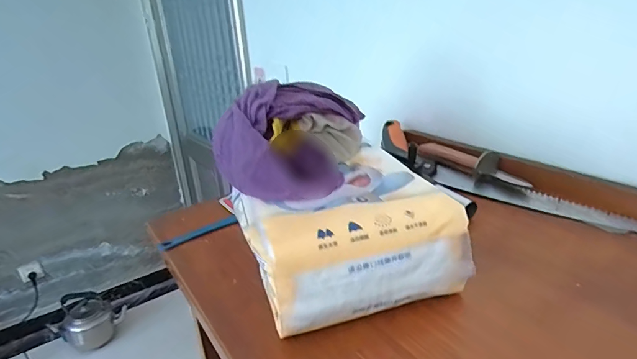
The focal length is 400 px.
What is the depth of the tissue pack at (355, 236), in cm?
35.9
